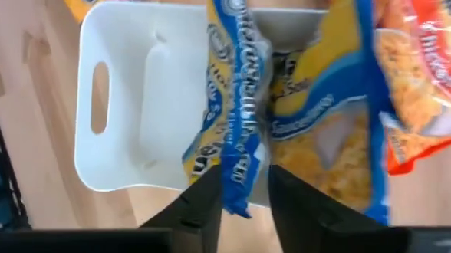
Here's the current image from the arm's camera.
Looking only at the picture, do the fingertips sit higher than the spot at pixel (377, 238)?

yes

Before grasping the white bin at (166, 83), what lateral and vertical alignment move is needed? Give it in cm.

7.2 to the left; 1.9 up

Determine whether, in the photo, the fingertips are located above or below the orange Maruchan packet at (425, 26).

below

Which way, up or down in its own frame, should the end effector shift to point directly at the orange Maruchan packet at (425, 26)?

up

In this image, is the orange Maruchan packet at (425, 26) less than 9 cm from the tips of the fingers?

no

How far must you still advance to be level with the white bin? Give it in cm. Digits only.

15.4

